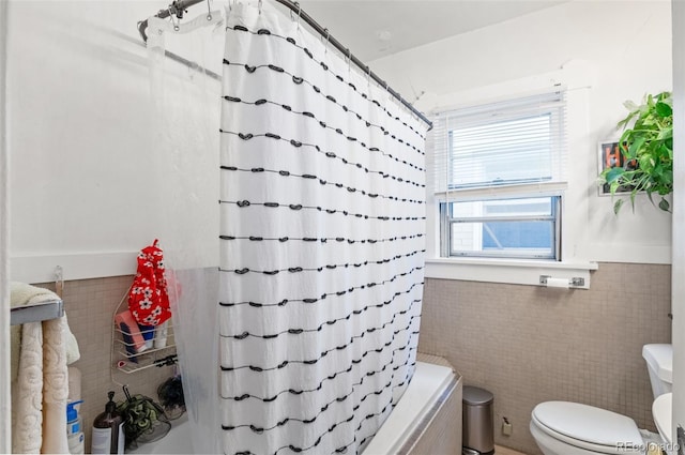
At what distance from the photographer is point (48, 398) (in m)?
0.47

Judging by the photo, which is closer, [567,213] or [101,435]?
[101,435]

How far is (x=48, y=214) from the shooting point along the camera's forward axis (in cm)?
114

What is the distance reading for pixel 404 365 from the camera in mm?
1764

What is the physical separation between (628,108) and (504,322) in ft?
4.24

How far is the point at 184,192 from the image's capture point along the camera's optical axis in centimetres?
103

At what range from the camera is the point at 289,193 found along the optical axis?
38.8 inches

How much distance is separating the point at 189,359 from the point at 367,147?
99 cm

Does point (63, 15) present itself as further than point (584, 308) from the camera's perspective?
No

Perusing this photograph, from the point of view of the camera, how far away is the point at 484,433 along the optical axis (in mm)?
1963

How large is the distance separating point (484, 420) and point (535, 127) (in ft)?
5.71

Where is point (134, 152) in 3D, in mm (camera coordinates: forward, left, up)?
(1378, 842, 303)

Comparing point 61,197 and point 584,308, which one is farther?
point 584,308

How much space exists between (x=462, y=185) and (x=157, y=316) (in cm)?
188

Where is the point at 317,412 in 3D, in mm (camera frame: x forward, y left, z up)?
(1049, 77, -570)

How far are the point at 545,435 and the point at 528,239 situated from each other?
1.06m

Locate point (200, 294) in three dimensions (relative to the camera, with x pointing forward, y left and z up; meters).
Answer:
(1.02, 0.43, -0.20)

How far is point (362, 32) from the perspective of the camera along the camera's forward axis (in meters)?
2.18

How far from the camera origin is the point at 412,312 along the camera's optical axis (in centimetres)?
187

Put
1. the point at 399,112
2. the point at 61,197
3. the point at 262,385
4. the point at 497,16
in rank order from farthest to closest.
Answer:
the point at 497,16
the point at 399,112
the point at 61,197
the point at 262,385

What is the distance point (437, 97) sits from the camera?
2291mm

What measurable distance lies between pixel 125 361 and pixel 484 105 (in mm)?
2309

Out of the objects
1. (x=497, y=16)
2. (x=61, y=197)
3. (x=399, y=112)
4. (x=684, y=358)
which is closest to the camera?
(x=684, y=358)
